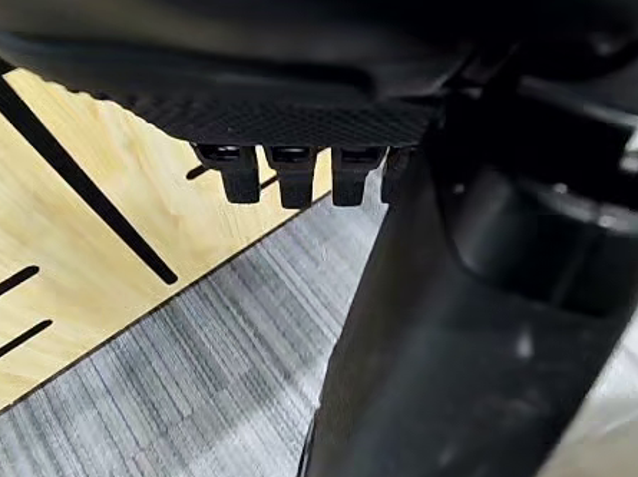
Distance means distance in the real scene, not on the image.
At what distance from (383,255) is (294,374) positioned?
0.631m

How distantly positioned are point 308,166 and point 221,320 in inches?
23.91

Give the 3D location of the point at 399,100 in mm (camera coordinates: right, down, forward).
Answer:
(12, -20, 64)

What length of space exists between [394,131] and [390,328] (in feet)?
0.116

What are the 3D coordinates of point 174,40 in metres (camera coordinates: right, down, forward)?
(-0.018, -0.024, 0.055)

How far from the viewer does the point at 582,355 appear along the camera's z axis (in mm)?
50

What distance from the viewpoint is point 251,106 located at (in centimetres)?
7.0

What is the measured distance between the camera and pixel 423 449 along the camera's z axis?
2.47 inches

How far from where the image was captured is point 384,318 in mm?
61

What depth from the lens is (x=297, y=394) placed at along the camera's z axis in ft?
2.110

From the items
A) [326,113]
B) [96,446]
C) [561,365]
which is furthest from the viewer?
[96,446]

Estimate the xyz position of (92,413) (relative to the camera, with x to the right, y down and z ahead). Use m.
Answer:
(-0.335, 0.260, 0.642)

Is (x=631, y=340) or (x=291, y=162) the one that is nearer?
(x=291, y=162)

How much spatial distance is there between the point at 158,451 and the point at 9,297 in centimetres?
32.9

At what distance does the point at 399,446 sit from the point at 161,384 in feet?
2.203

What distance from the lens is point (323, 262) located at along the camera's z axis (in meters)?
0.737

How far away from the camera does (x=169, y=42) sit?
55mm

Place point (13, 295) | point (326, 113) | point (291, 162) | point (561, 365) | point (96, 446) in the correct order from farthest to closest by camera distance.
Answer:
point (96, 446) > point (13, 295) > point (291, 162) > point (326, 113) > point (561, 365)

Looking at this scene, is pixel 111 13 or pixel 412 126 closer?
pixel 111 13

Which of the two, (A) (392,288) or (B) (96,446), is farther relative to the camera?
(B) (96,446)

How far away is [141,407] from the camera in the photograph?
64.3 cm

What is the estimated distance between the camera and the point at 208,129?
83 millimetres

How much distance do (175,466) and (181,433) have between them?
0.043m
